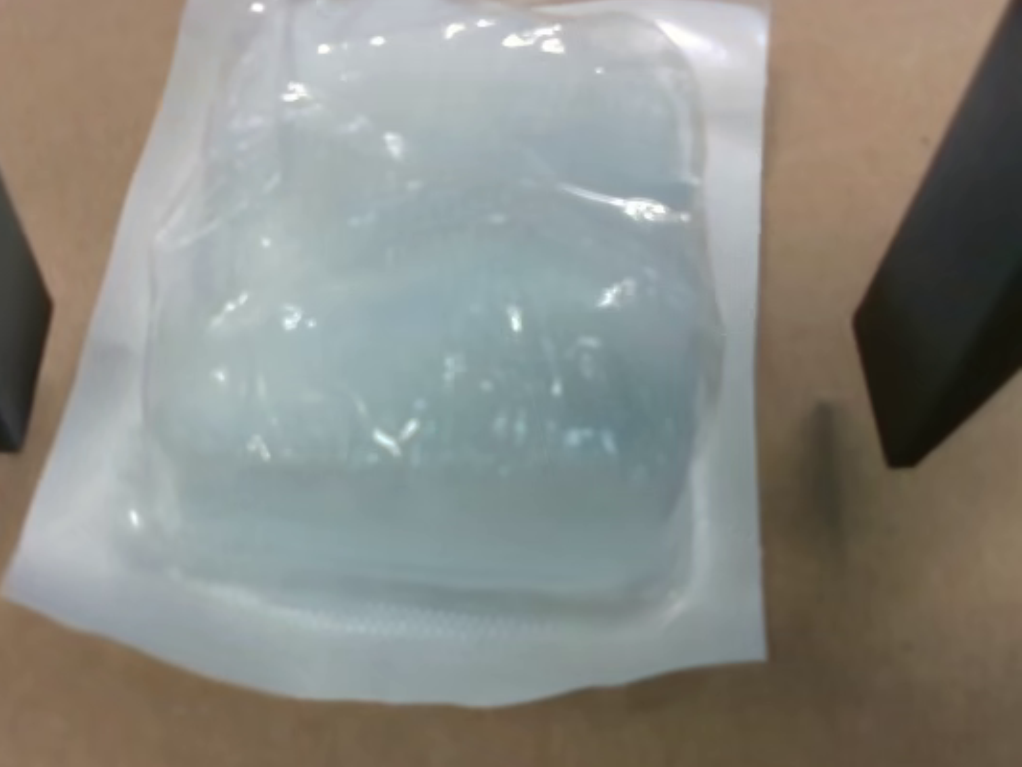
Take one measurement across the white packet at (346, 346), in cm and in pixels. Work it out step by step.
Actual span ≈ 7.1 cm
Endpoints: (88, 341), (751, 355)
Span in pixels = √((751 − 88)² + (355 − 341)²) = 663 px
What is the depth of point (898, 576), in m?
0.120
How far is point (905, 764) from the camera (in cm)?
11.2
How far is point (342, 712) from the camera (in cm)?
11.2
